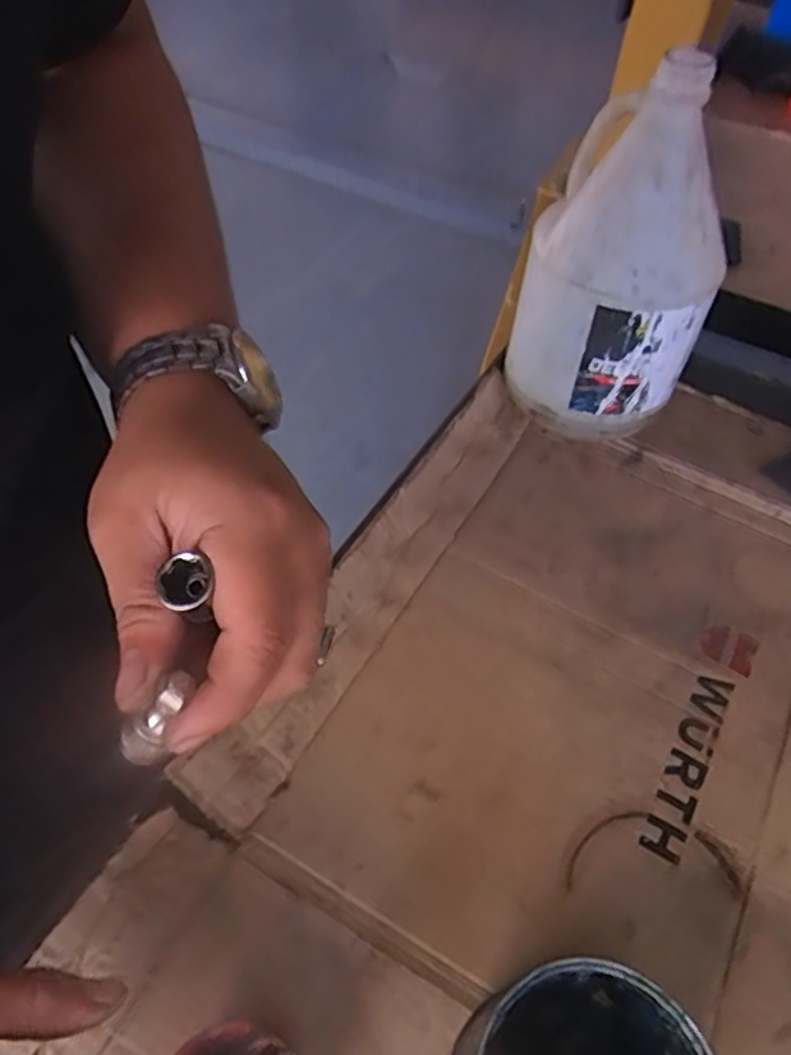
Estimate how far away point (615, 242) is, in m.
0.514
